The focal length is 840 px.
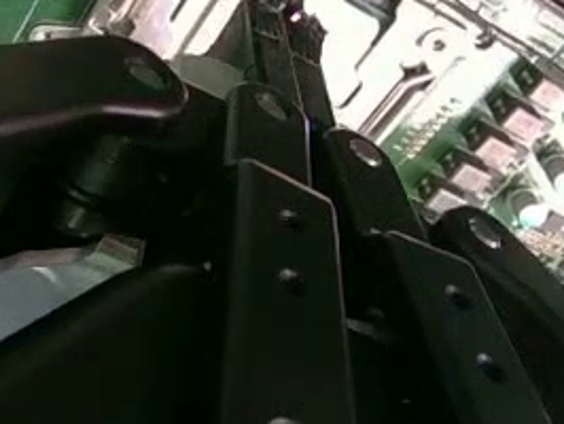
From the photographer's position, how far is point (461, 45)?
0.684ft

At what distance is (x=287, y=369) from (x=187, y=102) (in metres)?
0.054

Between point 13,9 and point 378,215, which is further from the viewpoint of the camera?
point 13,9

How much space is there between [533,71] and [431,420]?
0.154 metres

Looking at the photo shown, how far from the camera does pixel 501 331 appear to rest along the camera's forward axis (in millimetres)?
96

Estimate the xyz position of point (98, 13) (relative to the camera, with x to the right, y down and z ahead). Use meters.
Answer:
(-0.044, -0.047, 0.193)

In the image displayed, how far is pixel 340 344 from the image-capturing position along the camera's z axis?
0.082 meters

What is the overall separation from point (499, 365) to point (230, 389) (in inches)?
1.30

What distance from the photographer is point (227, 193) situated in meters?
0.098

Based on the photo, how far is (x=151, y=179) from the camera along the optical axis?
0.111 m

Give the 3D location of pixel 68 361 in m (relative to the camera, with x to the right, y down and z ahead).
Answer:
(-0.019, 0.013, 0.075)

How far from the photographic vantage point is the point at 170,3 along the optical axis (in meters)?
0.191

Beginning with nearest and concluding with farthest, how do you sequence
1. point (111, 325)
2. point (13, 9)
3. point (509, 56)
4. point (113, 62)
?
point (111, 325)
point (113, 62)
point (13, 9)
point (509, 56)

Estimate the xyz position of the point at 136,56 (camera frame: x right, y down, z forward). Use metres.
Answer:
(-0.020, -0.022, 0.115)

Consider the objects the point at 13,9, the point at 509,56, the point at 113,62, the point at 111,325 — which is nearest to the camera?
the point at 111,325

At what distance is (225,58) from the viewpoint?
154mm

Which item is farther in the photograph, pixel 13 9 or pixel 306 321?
pixel 13 9

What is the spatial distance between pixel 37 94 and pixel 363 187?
4.8 cm

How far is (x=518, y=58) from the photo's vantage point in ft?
0.717

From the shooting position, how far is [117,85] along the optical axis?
107mm

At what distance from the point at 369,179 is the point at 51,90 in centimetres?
4.9

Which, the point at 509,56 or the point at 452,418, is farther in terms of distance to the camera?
the point at 509,56
